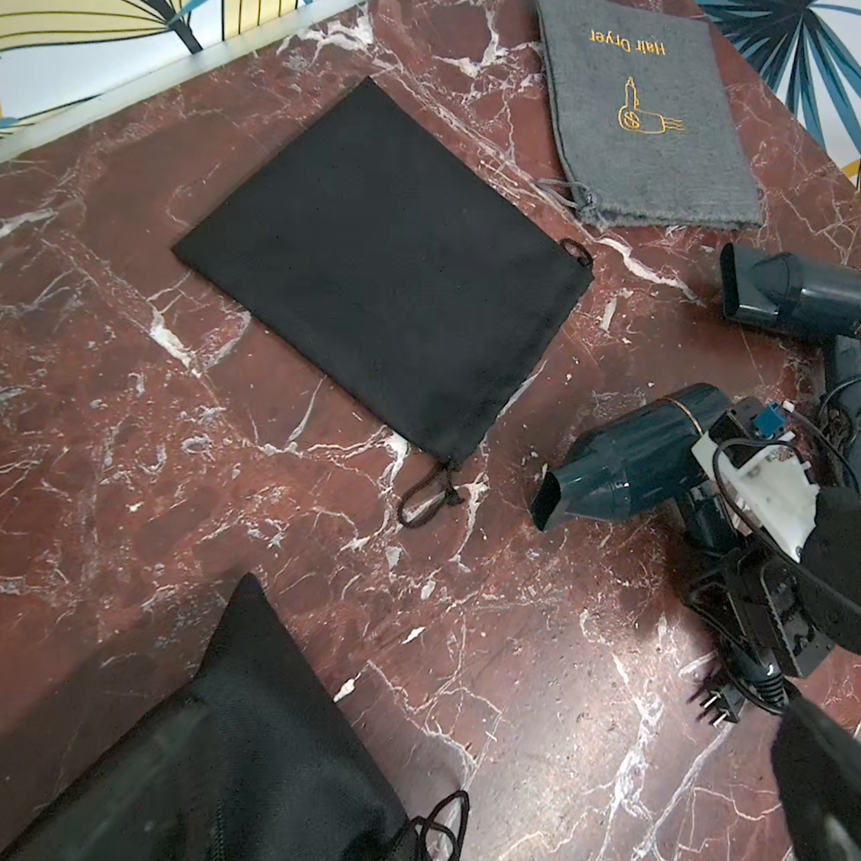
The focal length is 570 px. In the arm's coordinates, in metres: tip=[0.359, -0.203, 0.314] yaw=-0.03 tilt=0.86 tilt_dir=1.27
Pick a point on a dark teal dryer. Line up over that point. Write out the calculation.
Dark teal dryer: pixel (624, 462)
Going straight down, the gripper lands at: (362, 651)
Error right in the image ≈ 0.159 m
Error up in the image ≈ 0.110 m
Image right, in the arm's axes = (cos(yaw), sin(yaw)) = (cos(-0.03), sin(-0.03)) = (1.000, -0.030)
Image up, in the arm's axes = (-sin(yaw), cos(yaw)) = (0.030, 1.000)
Move = error right × image right + error up × image up = 0.159 × (1.000, -0.030) + 0.110 × (0.030, 1.000) = (0.162, 0.105) m
Target = tip + move = (0.359, -0.203) + (0.162, 0.105) = (0.521, -0.098) m
Length of the move = √(0.162² + 0.105²) = 0.193 m
Already lined up (within 0.02 m)? 0.193 ≥ 0.02, so no
